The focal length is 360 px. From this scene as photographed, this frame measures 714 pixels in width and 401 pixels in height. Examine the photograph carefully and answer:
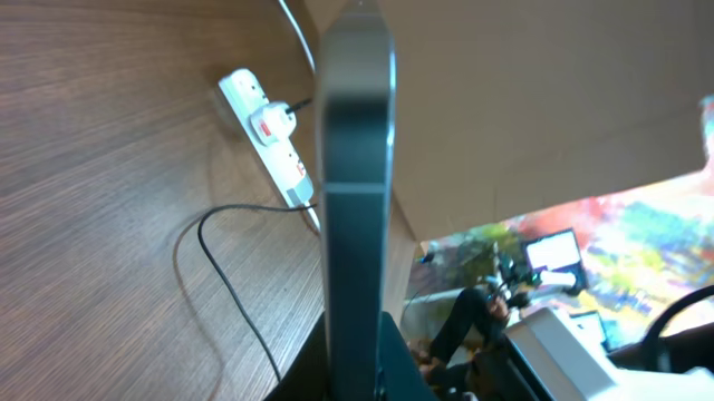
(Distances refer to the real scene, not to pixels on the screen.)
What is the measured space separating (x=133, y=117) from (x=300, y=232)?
266mm

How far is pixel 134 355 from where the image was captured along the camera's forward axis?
0.968 ft

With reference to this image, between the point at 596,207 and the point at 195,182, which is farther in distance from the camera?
the point at 596,207

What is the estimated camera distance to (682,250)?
7.364 ft

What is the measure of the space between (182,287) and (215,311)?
0.046 m

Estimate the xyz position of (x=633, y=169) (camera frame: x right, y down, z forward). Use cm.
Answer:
(59.3, -6.9, 77.1)

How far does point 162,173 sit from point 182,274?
0.343 feet

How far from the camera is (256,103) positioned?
0.493m

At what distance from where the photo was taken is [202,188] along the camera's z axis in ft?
1.328

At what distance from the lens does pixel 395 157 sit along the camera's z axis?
89.9 cm

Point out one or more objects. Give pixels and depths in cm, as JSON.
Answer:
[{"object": "socket", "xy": [287, 159], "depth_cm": 52.2}, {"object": "phone", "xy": [356, 191], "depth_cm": 4.8}]

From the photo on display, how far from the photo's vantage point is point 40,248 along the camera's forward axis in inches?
10.24

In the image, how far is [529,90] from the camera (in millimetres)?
748

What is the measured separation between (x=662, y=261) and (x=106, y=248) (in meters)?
2.980

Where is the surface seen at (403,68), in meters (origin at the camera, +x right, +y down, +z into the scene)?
(0.100, -0.293, 0.791)

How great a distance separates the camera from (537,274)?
2.310 metres

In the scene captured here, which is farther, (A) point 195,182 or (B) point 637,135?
(B) point 637,135

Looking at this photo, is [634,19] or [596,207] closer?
[634,19]
